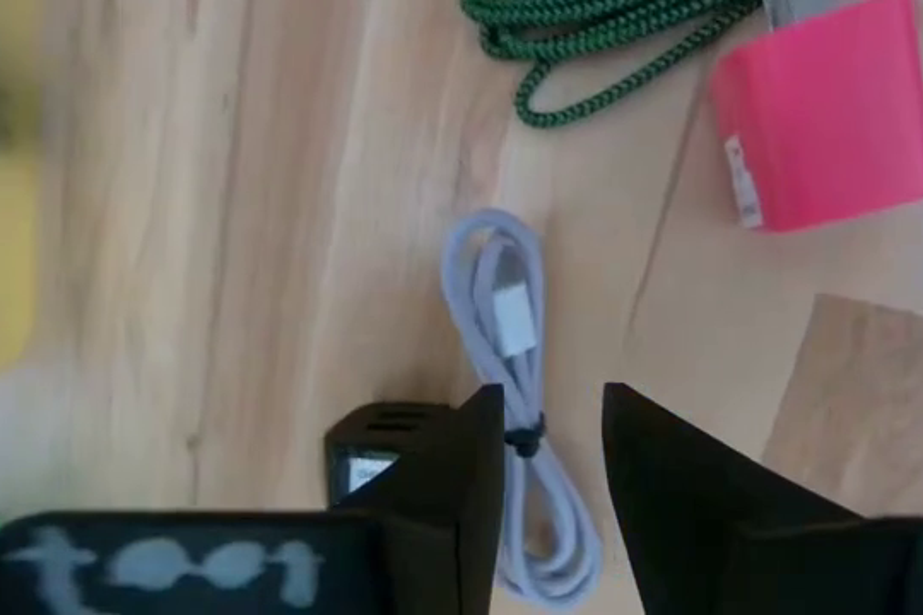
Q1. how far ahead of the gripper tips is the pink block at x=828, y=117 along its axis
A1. 0.014 metres

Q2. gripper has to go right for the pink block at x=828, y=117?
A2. yes

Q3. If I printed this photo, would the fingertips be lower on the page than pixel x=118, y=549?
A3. no

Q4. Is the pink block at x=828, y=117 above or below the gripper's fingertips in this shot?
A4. above

